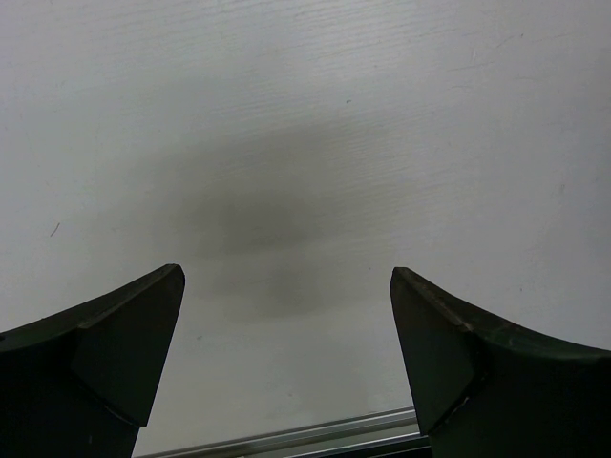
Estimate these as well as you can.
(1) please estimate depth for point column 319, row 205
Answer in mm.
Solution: 268 millimetres
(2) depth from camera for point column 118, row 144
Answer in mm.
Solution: 241 millimetres
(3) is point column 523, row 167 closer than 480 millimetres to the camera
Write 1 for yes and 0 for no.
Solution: 1
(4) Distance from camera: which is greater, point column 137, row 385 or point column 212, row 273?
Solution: point column 212, row 273
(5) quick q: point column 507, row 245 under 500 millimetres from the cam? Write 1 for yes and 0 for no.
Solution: 1
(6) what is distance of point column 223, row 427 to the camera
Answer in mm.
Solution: 366 millimetres
